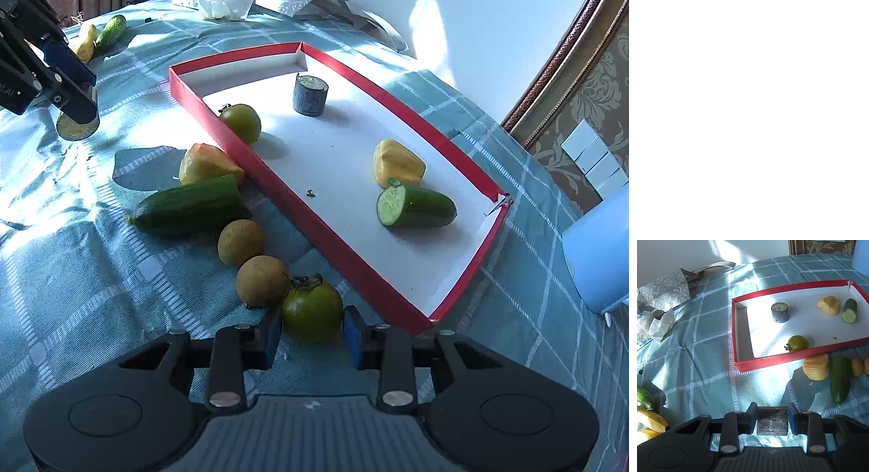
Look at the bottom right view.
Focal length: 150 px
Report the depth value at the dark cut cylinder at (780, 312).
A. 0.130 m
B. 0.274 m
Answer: B
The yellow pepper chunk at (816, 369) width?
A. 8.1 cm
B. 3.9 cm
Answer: B
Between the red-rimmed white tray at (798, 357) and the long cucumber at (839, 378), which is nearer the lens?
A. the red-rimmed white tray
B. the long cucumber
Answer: B
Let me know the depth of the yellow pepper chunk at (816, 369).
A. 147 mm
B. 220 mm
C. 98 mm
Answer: B
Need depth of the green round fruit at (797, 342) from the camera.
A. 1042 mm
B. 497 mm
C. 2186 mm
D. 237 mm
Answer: D
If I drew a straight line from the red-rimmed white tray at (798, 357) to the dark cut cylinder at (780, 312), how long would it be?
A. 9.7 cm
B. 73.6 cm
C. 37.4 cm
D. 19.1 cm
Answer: A
